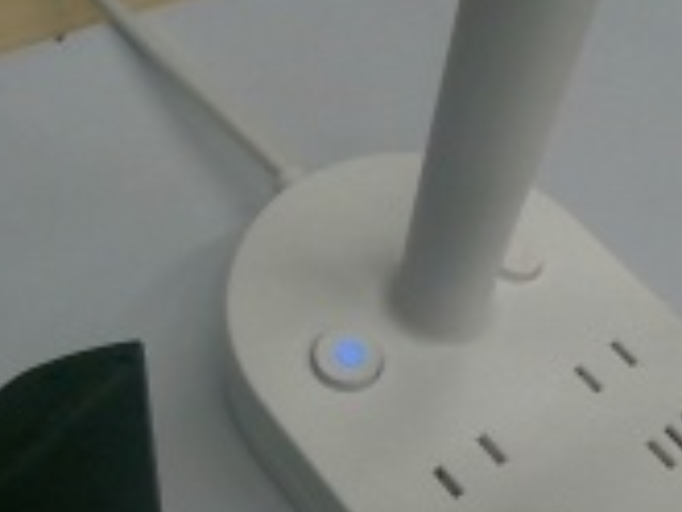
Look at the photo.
**How distant is the white stem at column 502, row 97 from the point at column 22, row 88?**
Approximately 18.2 cm.

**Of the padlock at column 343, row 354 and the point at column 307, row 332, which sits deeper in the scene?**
I'd need a view that shows the padlock, and this one doesn't.

**How much distance lies between the point at column 35, row 336 and the point at column 448, row 154, point to point?**
Around 12.5 cm.

